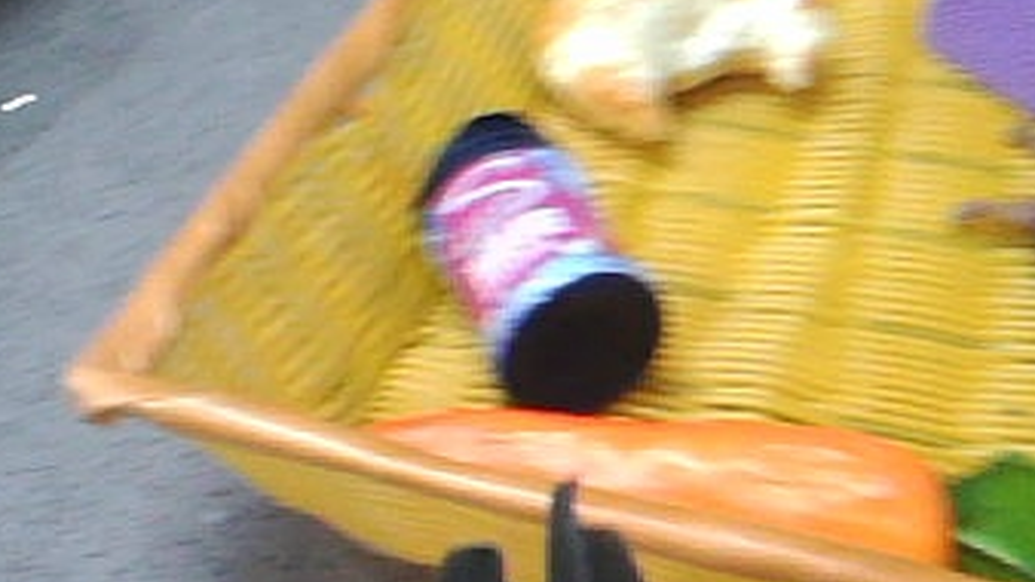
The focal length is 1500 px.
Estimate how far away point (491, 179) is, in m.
0.40
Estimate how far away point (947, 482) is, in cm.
33.4
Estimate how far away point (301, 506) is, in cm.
33.9
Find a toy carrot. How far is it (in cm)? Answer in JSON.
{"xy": [675, 473], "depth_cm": 33.5}
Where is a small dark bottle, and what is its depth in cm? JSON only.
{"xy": [537, 264], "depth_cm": 37.1}
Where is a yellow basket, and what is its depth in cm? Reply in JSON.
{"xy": [310, 433], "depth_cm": 29.4}
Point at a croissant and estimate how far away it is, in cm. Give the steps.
Location: (681, 16)
Edges: (549, 9), (821, 68)
Span in the image = √((821 − 549)² + (68 − 9)²) = 278 px
Real span ≈ 9.4 cm
Distance = focal length × real span ÷ span in the image = 1500 × 9.4 ÷ 278 = 50.7 cm
